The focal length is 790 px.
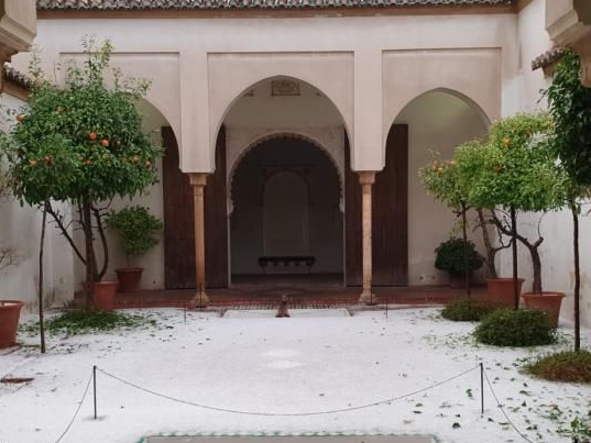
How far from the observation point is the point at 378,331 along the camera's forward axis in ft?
38.3

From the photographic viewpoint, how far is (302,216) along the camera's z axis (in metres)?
21.9

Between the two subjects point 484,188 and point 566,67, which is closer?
point 566,67

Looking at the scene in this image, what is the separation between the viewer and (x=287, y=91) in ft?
59.6

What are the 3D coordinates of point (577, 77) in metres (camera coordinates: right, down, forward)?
(2.07, -1.05, 5.90)

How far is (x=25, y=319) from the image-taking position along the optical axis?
13.4 meters

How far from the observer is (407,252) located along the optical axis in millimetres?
17891

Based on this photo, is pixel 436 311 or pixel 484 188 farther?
pixel 436 311

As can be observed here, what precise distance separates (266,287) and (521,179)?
8638 millimetres

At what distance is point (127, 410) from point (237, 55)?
9.18 m

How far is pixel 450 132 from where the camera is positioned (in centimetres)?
1812

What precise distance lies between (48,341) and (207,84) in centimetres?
606

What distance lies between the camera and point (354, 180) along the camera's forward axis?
18.0m

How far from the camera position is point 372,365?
9.25 meters

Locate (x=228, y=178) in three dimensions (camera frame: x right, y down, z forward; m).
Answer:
(-1.52, -0.96, 17.96)

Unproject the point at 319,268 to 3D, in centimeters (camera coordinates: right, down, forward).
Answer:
(66, 130, 2175)

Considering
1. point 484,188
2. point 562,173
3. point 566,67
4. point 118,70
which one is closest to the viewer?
point 566,67

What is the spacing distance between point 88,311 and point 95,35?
5469mm

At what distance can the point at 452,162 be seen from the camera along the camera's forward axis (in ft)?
40.4

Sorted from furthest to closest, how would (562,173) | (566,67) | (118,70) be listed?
(118,70)
(562,173)
(566,67)

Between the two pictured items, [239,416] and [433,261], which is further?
[433,261]

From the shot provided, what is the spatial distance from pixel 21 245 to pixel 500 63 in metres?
9.38

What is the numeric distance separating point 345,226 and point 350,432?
11.4 meters
